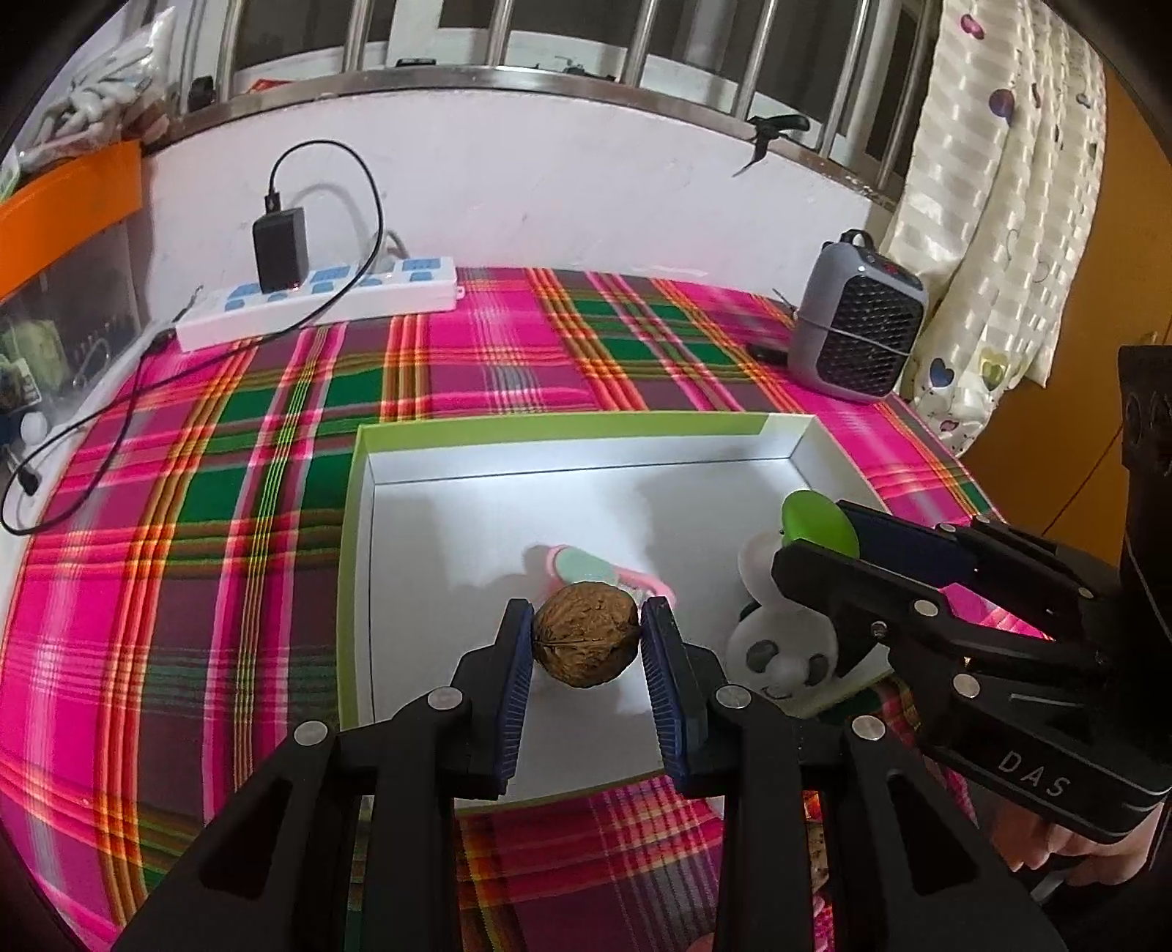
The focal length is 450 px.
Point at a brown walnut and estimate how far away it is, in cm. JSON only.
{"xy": [584, 641], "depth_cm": 10.8}
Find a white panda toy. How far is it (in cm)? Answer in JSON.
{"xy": [784, 649], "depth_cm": 14.4}
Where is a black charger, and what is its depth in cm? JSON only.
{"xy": [281, 250], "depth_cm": 25.6}
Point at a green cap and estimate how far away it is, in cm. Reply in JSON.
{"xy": [817, 521], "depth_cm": 13.3}
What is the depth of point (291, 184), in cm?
28.4
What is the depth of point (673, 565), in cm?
19.3
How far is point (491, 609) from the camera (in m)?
0.16
